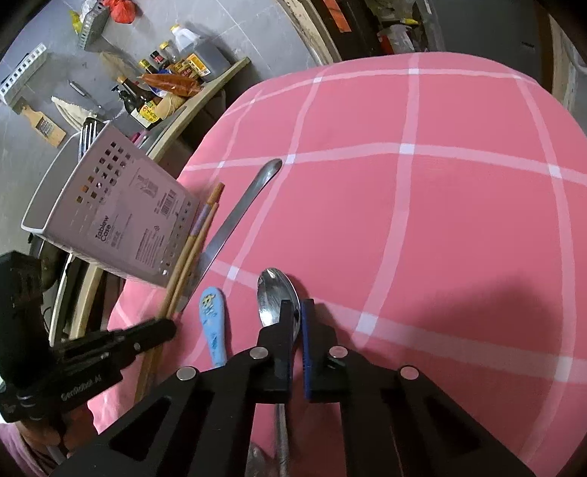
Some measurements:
Input: Quick one: depth of the spot at pixel (429,297)? Reply in plain English.
Output: Relative to the camera, the spot at pixel (429,297) sits at a depth of 3.5 inches.
Input: Camera-to-spot at pixel (358,336) range? Reply in plain English.
Output: The camera's distance to the spot at pixel (358,336) comes out to 3.9 inches.
Input: Give the depth of the spot at pixel (401,77) relative to the camera. Reply in plain English.
Output: The camera's distance to the spot at pixel (401,77) comes out to 6.0 inches.
Input: Can you tell if the spot at pixel (354,354) is more than 2 inches away from the camera? (yes/no)
Output: Yes
Input: Hey, which is nearer the camera, the spot at pixel (224,361) or the spot at pixel (260,152)? Reply in plain English.
Output: Between the spot at pixel (224,361) and the spot at pixel (260,152), the one more in the foreground is the spot at pixel (224,361).
Input: How far off is the spot at pixel (181,269) from whoever took this picture? Reply in plain English.
Output: In this image, the depth of the spot at pixel (181,269) is roughly 7.7 inches.
